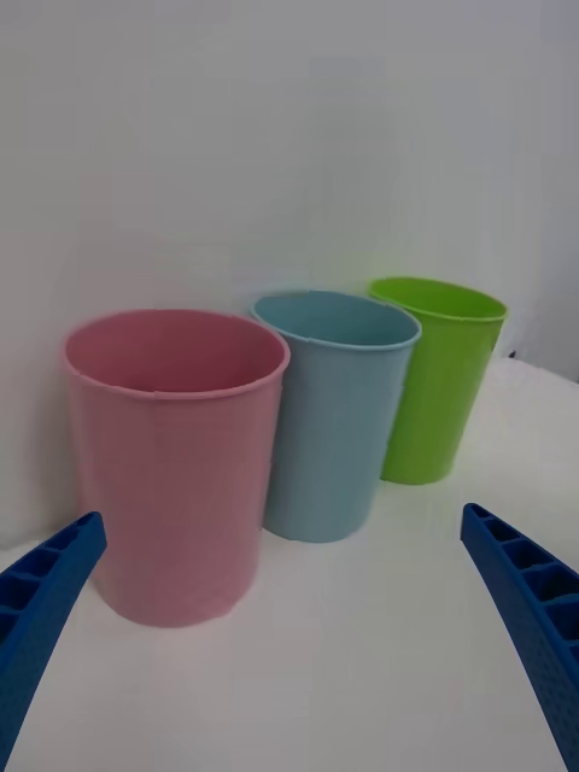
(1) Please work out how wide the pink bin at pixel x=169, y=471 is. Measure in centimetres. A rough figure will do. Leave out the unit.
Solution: 14
